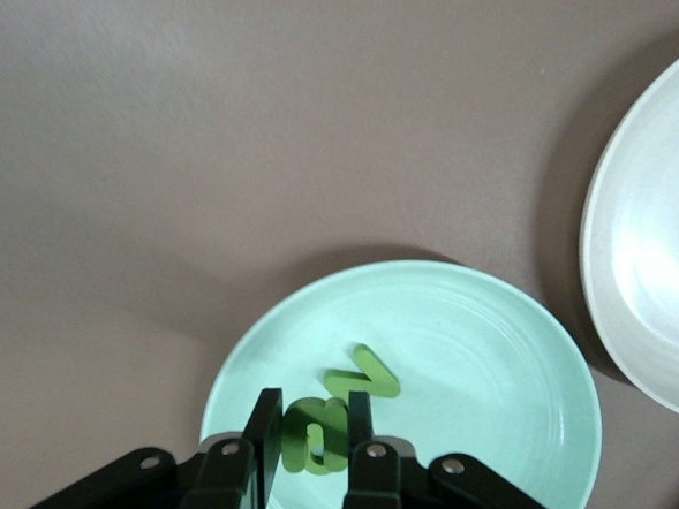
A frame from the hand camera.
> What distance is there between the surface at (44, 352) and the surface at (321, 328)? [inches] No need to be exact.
roughly 6 in
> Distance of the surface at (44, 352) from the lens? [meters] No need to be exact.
roughly 0.23 m
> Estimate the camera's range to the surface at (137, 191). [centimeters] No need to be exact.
roughly 22 cm
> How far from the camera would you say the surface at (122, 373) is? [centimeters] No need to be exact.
roughly 23 cm
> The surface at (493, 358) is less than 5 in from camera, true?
no
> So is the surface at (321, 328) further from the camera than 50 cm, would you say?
no
